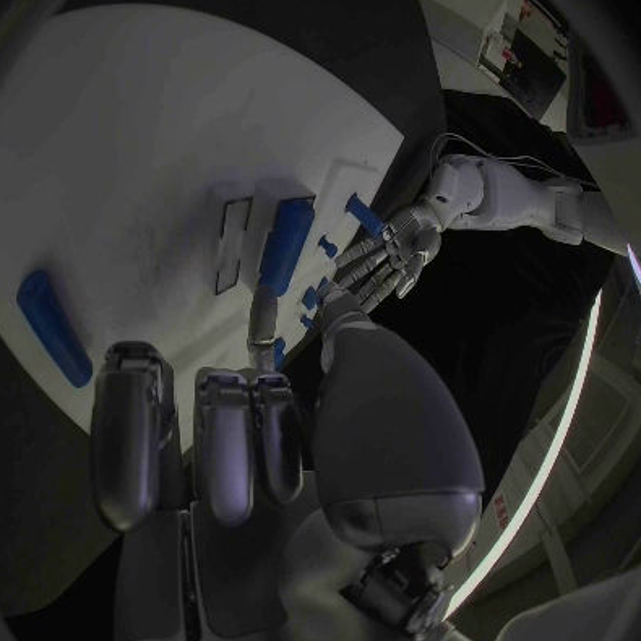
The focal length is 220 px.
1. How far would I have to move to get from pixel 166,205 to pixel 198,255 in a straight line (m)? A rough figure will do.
0.04 m
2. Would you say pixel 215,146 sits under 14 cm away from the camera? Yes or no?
yes
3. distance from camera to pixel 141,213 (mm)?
73 mm
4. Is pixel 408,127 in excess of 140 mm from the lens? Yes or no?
yes
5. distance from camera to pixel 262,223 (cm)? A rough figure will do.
14 cm
